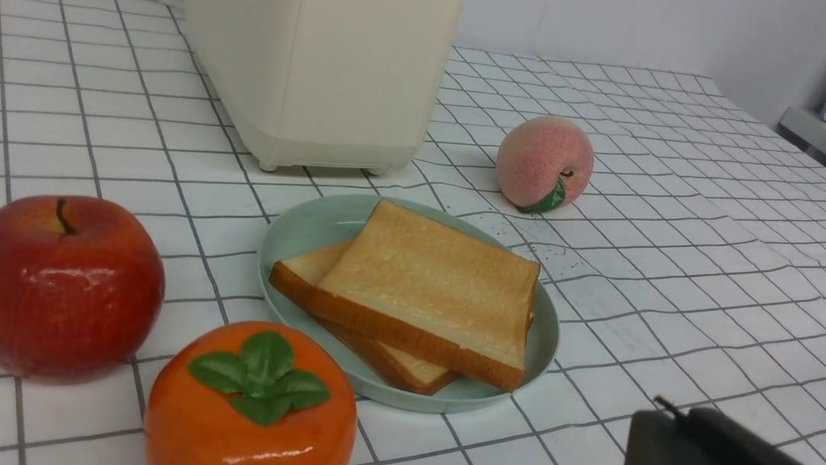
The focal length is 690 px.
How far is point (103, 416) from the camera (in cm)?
29.7
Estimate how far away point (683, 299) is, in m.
0.55
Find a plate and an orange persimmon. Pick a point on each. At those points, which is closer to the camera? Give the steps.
Plate: at (326, 221), depth ≈ 45.2 cm
Orange persimmon: at (251, 414), depth ≈ 25.1 cm
Comparison: 25.1 < 45.2
Answer: orange persimmon
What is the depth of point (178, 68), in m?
0.58
